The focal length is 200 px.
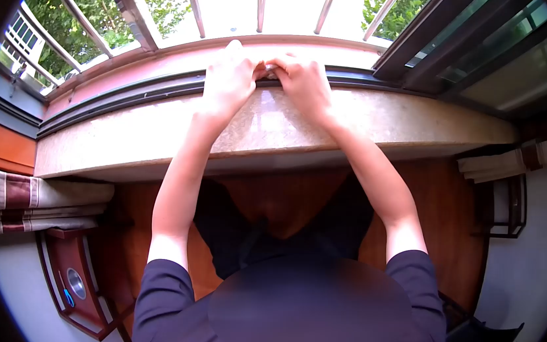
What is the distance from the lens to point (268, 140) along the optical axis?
14.16 inches

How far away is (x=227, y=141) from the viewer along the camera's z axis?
1.163ft

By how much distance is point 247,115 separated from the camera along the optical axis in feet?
1.189

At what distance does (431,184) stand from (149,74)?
1.379m

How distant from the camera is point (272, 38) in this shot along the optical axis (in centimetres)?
40.2

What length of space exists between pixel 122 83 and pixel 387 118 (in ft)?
2.115

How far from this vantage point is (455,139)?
0.397 metres

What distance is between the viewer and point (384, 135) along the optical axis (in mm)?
377

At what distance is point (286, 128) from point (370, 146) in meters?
0.155

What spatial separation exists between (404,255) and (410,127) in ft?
0.973

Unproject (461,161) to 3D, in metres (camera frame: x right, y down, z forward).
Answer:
(1.183, -0.053, 0.859)

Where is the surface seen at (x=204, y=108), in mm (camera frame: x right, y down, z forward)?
(-102, -91, 274)

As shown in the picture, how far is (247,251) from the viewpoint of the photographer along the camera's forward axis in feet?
1.807

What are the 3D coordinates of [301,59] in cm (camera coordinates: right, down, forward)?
(4.4, -18.2, 29.1)

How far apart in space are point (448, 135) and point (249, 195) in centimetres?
87.2

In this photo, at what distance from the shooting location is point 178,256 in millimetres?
289

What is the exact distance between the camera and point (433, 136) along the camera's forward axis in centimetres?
39.2
